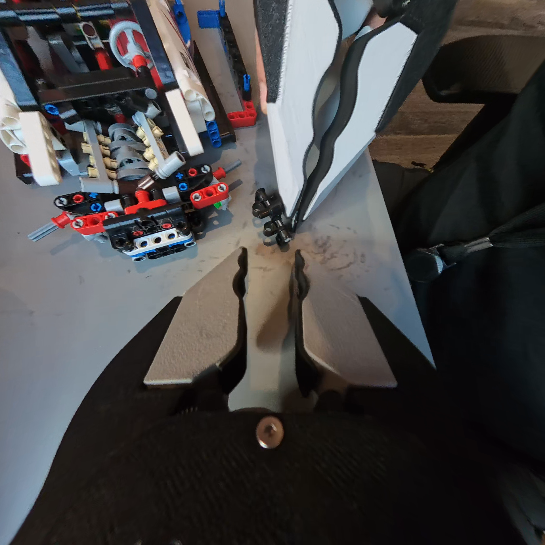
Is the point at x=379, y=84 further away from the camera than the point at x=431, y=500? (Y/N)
Y.
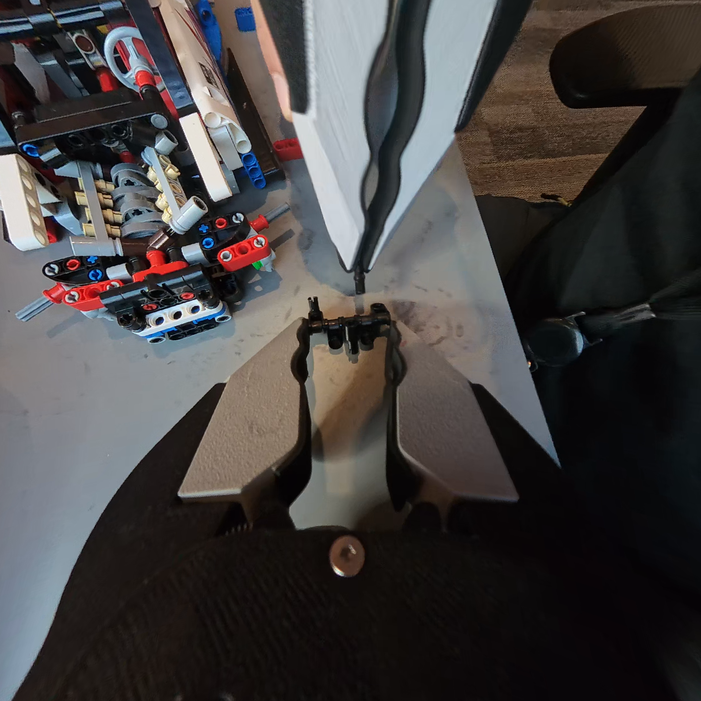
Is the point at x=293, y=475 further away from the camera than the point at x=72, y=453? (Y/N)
N.
